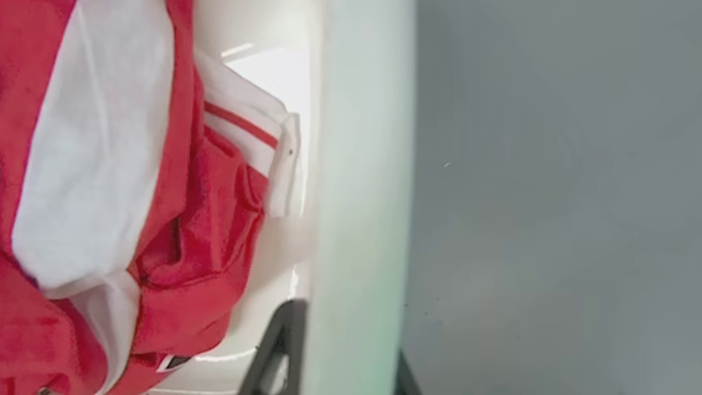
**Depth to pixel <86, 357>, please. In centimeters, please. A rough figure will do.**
21 cm

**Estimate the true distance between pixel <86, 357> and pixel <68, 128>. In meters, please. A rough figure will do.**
0.08 m

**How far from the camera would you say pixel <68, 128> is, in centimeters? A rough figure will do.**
20 cm

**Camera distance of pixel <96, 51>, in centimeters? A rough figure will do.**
20 cm

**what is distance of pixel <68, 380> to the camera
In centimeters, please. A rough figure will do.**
21 cm

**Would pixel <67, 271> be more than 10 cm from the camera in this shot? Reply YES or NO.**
YES

